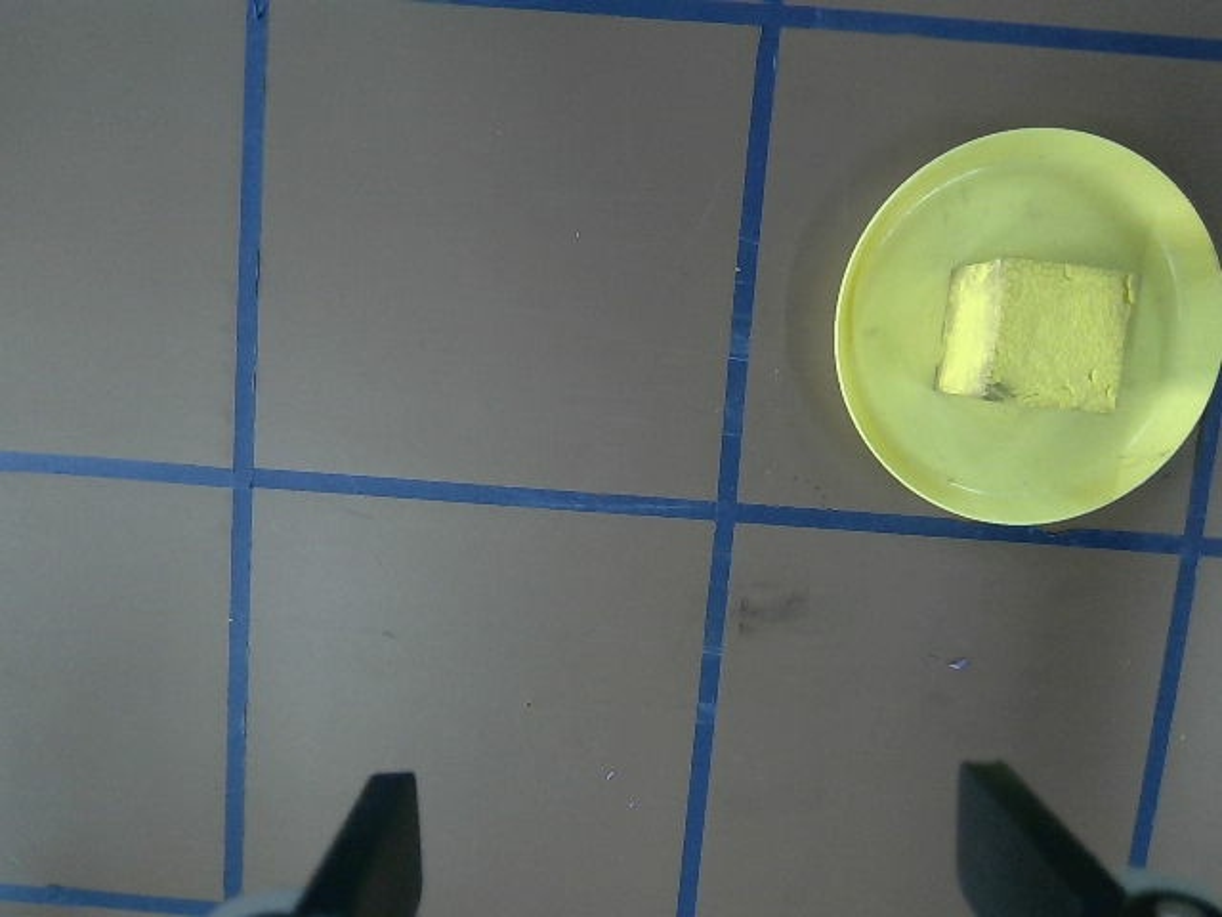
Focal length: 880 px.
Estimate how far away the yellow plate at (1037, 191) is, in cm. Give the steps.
Physical span ≈ 18.4 cm
Edge pixels: (1028, 128), (1028, 522)
Span in the image = 522 - 128 = 394 px
Depth = focal length × physical span / span in the image = 880 × 18.4 / 394 = 41.1 cm
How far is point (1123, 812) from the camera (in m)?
0.466
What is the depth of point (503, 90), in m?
0.419
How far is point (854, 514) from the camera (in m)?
0.445
